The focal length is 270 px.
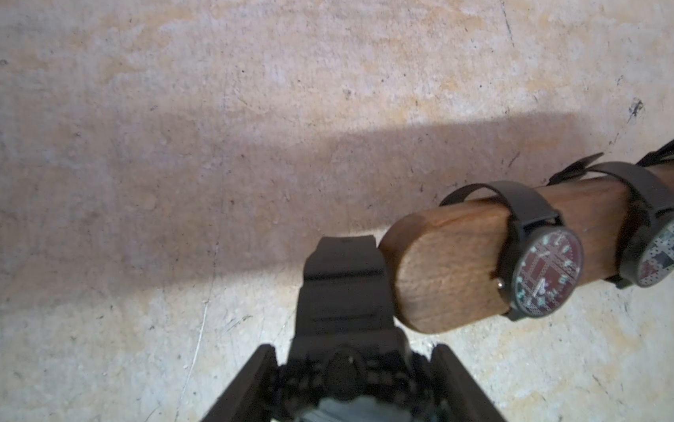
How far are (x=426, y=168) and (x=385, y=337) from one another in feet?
0.516

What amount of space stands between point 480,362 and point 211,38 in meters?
0.290

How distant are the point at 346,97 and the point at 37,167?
0.612 feet

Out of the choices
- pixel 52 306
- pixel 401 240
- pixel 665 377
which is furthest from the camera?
pixel 665 377

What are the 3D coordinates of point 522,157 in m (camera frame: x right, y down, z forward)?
(0.161, -0.043, 0.222)

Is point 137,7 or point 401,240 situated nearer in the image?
point 401,240

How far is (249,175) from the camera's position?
0.179 metres

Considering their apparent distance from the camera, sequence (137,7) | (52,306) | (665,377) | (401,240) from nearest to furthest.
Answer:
(401,240), (52,306), (137,7), (665,377)

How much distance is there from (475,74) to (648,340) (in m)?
0.281

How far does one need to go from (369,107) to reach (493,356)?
20.3 cm

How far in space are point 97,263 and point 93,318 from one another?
0.093 feet

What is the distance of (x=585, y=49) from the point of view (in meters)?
0.248

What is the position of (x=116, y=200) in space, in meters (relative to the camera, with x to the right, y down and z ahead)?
(-0.128, -0.006, 0.164)

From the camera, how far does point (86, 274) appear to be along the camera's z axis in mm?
158

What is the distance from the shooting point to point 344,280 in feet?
0.281

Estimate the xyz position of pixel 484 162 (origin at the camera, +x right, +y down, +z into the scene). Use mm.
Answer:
(123, -38, 215)

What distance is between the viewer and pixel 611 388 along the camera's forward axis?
220 millimetres

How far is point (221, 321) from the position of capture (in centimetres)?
16.9

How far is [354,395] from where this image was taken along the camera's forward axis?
0.066 m

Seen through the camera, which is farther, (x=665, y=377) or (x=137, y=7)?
(x=665, y=377)

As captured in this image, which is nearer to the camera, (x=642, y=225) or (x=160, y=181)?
(x=642, y=225)

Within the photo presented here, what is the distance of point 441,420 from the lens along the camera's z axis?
0.256 ft

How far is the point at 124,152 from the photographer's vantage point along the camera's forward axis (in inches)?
6.56
